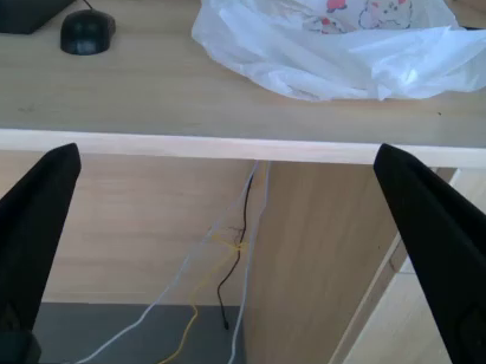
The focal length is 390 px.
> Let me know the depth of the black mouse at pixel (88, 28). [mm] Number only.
394
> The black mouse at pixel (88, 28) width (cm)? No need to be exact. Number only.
5
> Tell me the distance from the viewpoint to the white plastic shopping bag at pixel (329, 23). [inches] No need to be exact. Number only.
20
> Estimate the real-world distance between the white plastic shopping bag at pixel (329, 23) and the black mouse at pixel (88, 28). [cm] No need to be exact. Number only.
31
